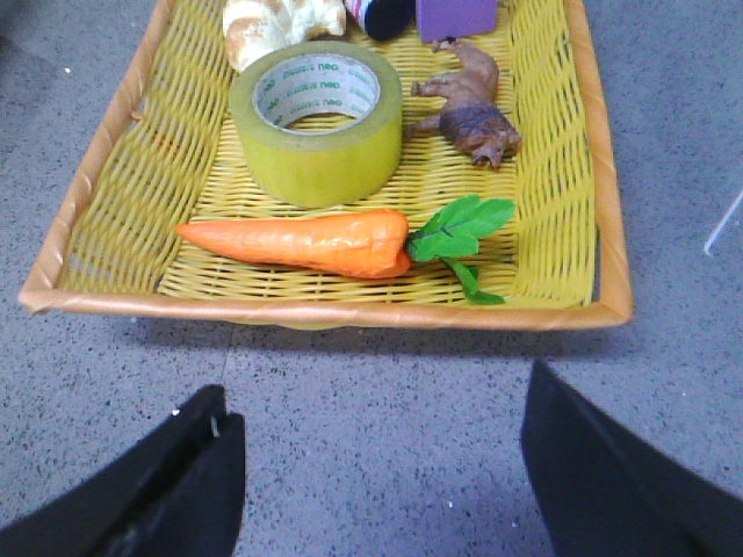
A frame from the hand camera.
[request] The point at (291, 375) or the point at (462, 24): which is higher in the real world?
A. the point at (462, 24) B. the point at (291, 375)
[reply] A
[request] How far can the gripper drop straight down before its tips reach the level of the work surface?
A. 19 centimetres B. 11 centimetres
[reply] A
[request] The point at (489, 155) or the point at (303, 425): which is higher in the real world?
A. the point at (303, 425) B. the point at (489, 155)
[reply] B
